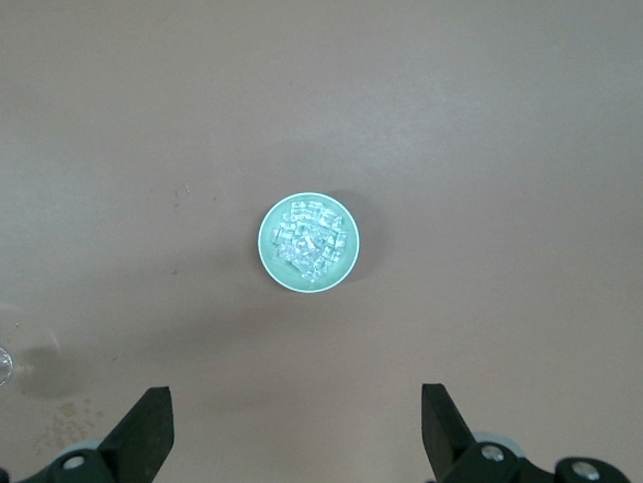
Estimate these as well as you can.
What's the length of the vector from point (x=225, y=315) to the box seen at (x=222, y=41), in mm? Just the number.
Not in this picture.
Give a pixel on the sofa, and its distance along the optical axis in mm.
Sofa not visible.
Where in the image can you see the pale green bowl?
(x=266, y=249)
